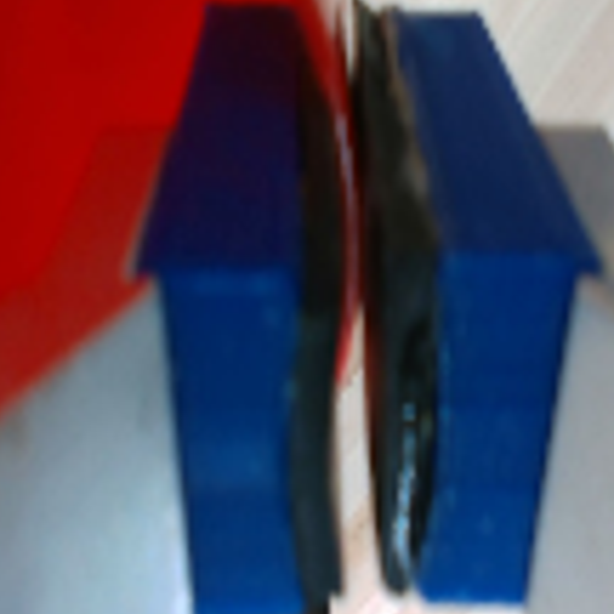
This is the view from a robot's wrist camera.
viewer distance to the spot at 355,440 (centimeters) = 52.2
measured depth of the spot at 605,59 (centimeters) = 37.8
camera depth of the spot at 383,611 (centimeters) = 63.2
camera range to the spot at 554,59 (centimeters) = 37.9
the spot at 372,594 farther than the spot at 594,71 by (centimeters) = 23.7
estimated 3D distance, the spot at 594,71 to the spot at 605,59 (centimeters) = 0.7
